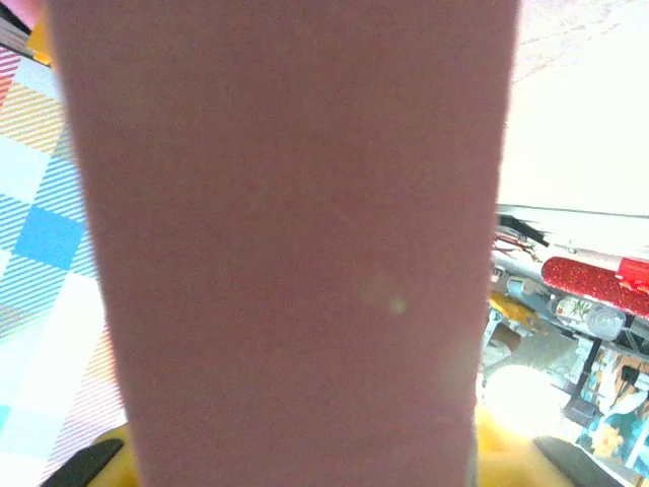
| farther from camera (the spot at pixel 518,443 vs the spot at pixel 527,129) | spot at pixel 527,129 |
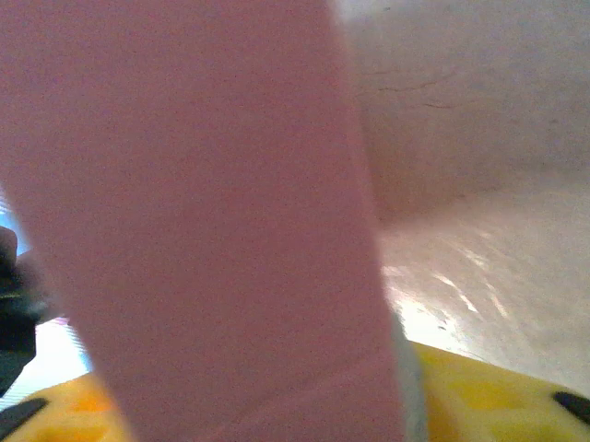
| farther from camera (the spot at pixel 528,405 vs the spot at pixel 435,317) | spot at pixel 435,317 |
